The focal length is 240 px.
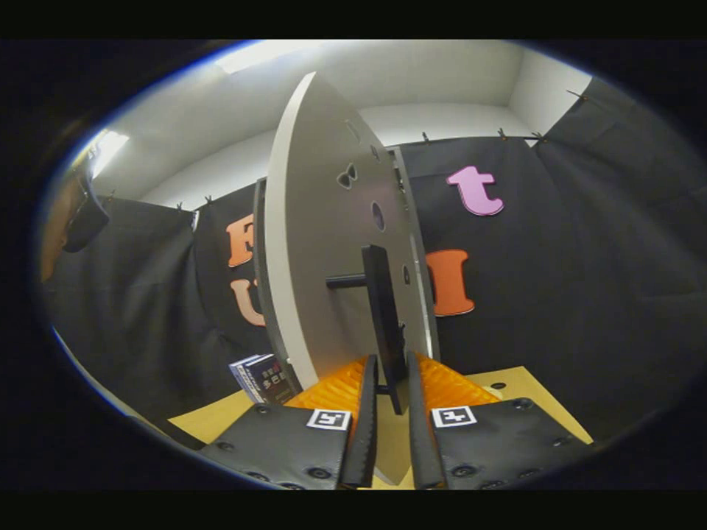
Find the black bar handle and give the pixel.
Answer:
[383,316]

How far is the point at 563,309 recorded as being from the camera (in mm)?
576

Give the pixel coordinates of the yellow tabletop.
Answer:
(208, 419)

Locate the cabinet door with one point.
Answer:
(318,243)

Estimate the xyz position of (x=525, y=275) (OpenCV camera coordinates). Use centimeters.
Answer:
(55.3, 3.5, 64.0)

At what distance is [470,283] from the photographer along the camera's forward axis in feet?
2.285

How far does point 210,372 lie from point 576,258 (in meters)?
1.661

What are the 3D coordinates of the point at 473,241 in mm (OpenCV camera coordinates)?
(382, -90, 707)

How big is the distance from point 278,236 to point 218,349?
1178 millimetres

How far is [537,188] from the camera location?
64.4cm

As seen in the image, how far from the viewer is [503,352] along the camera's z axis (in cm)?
63.4

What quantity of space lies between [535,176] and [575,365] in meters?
0.836

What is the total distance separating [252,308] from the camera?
955 mm

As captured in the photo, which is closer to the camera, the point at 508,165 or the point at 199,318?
the point at 508,165

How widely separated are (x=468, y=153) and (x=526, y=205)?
31.3cm

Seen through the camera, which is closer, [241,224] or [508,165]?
[508,165]

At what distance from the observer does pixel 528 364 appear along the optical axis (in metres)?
0.597

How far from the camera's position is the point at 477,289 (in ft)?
2.255

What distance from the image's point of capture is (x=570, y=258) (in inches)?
22.98

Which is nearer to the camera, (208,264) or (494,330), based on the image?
(494,330)
